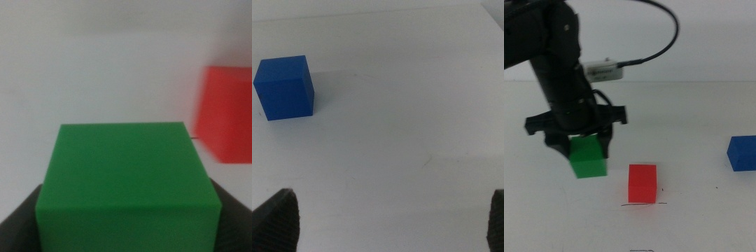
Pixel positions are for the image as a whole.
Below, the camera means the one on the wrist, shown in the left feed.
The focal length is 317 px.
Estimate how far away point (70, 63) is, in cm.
20.1
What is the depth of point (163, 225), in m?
0.094
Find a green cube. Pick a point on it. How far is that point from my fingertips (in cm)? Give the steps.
Where the fingertips would meet: at (127, 208), depth ≈ 11.9 cm
Green cube: at (128, 182), depth ≈ 10.2 cm
Ahead = object depth − fingertip depth = 10.2 − 11.9 = -1.7 cm
Right of the fingertips ≈ 0.0 cm
Down from the fingertips ≈ -1.3 cm
Total distance = √(ahead² + right² + down²) = √((-1.7)² + 0.0² + (-1.3)²) = 2.1 cm
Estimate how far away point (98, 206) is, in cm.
9.2
